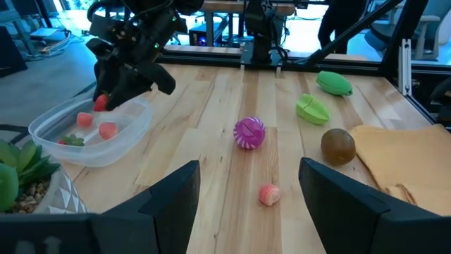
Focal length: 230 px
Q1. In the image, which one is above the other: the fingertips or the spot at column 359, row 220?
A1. The fingertips.

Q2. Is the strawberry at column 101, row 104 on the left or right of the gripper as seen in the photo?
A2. Left.

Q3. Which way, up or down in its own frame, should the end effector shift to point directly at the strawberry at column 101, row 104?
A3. Down.

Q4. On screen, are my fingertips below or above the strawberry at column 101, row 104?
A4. Below.

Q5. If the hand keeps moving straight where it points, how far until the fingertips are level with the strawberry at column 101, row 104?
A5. Around 279 mm.

